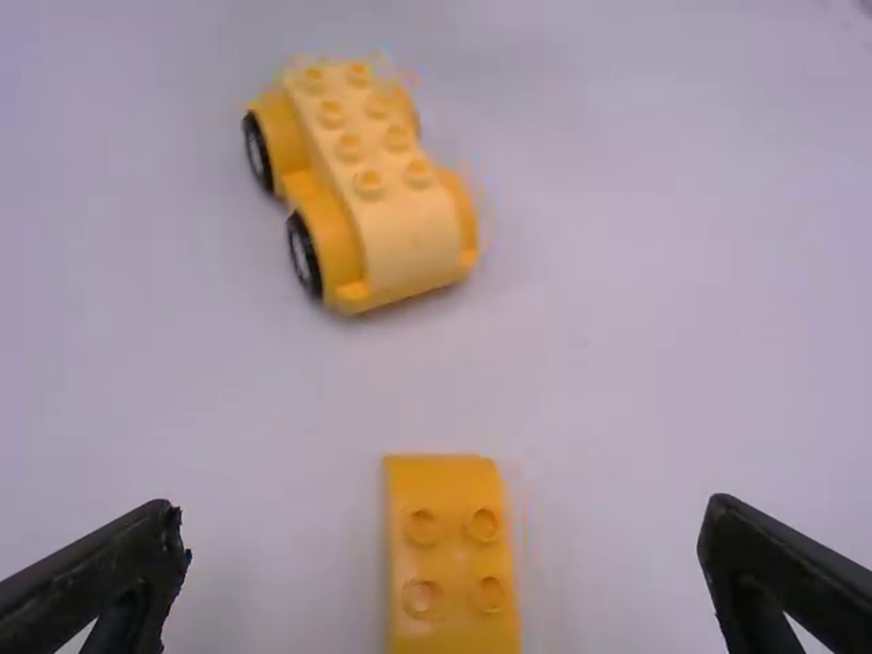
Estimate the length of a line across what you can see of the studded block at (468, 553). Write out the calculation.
Actual span ≈ 3.1 cm
Edges: (389, 554), (511, 553)
Span in the image = √((511 - 389)² + (554 - 553)²) = 122 px
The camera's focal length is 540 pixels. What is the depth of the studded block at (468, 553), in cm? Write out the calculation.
Depth = focal length · actual span / span in the image = 540 · 3.1 / 122 = 13.7 cm
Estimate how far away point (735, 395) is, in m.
0.199
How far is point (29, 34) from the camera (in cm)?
22.1
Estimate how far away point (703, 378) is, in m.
0.200
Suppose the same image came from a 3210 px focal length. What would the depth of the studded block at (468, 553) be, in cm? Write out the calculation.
Depth = focal length · actual span / span in the image = 3210 · 3.1 / 122 = 81.6 cm
